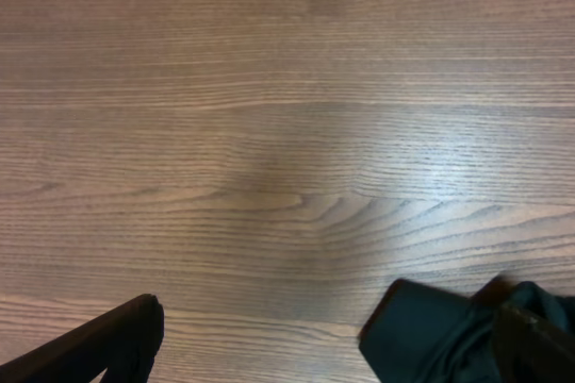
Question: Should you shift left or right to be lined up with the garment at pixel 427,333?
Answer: right

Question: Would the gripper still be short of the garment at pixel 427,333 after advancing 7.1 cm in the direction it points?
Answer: yes

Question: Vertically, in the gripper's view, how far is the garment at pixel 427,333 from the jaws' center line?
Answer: down 17.3 cm

